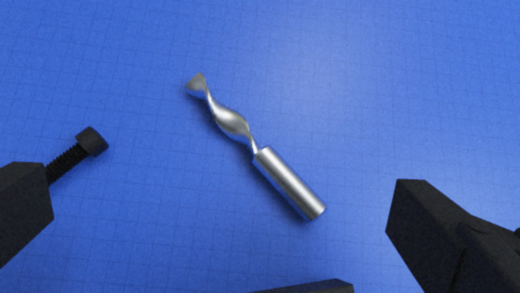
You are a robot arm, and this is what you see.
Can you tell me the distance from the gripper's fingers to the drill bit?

around 3.9 cm

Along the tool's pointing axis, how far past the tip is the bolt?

around 3.4 cm

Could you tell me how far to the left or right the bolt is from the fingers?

6.4 cm left

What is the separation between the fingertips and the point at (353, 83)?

around 9.9 cm

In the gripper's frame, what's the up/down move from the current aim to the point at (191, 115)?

1.3 cm up

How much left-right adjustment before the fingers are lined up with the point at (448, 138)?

10.8 cm right

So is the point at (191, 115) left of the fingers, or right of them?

left

